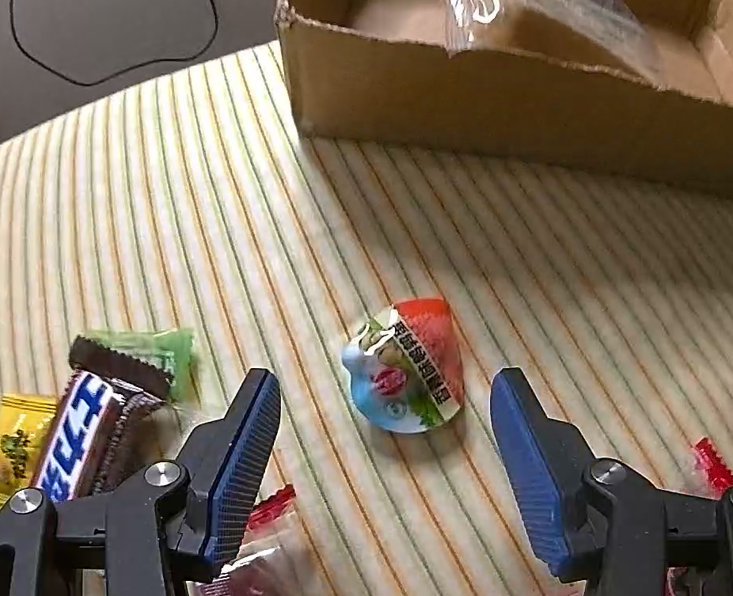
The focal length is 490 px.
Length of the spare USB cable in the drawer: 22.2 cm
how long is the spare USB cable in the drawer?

22.2 cm

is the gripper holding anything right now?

no, nothing between the fingers is gripped

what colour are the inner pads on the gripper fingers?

The inner pads are blue.

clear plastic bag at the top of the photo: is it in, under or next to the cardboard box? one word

in

Is the striped desk at (594, 282) in front of the jelly cup at (408, 366), as seen from the camera? (Y/N)

N

Tell me how far into the scene the surface at (62, 141) sits, measured from the camera.

Roughly 20.8 centimeters from the viewpoint.

Compute the depth of the cardboard box at (522, 108) in camera coordinates.

The cardboard box at (522, 108) sits about 16.6 centimeters away.

